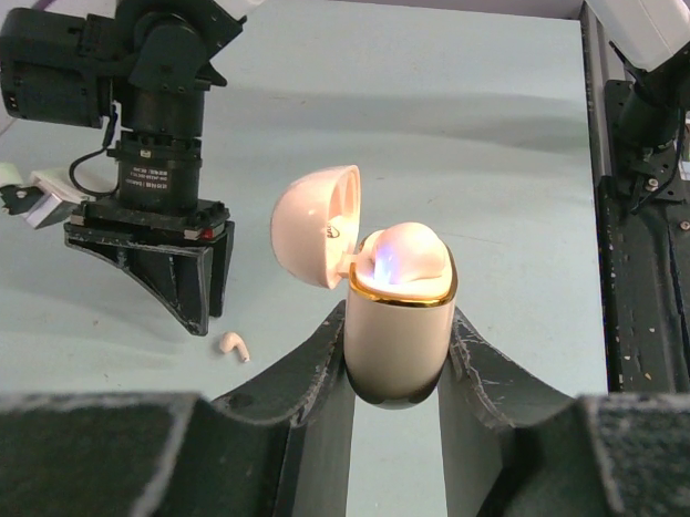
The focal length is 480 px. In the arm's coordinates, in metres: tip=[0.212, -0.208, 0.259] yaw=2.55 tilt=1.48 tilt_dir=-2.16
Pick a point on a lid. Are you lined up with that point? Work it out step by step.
Lid: at (315, 215)
Where the gripper would land if it went straight down: (414, 472)
Error right in the image: about -0.014 m
Error up in the image: about -0.014 m (measured in the arm's xy plane; from this camera angle, the point appears above the landing spot)
Image right, in the arm's axes = (cos(yaw), sin(yaw)) = (cos(2.55), sin(2.55)) = (-0.830, 0.558)
Image up, in the arm's axes = (-sin(yaw), cos(yaw)) = (-0.558, -0.830)
Move = error right * image right + error up * image up = -0.014 * (-0.830, 0.558) + (-0.014) * (-0.558, -0.830) = (0.019, 0.004) m
New position = tip + move = (0.212, -0.208) + (0.019, 0.004) = (0.231, -0.204) m
Distance to move = sqrt(0.019^2 + 0.004^2) = 0.019 m
Lined up (within 0.02 m)? 0.019 < 0.02, so yes
